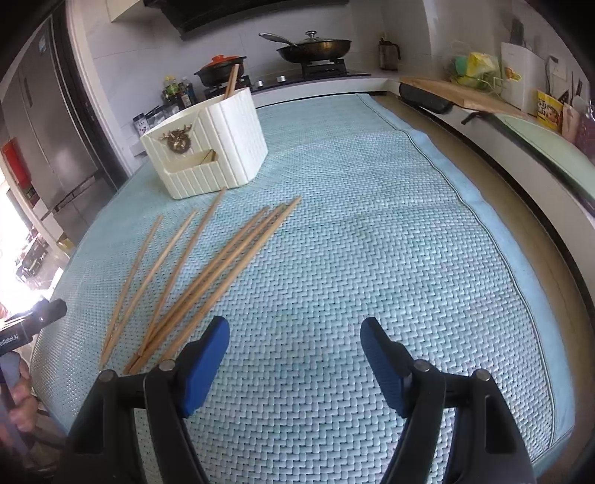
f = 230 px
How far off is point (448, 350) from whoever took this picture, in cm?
12.0
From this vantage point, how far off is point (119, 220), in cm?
36.7
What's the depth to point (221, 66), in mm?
677
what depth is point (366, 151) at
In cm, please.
31.1
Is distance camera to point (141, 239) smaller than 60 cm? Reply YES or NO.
YES.
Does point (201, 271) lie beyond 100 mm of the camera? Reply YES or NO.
YES.
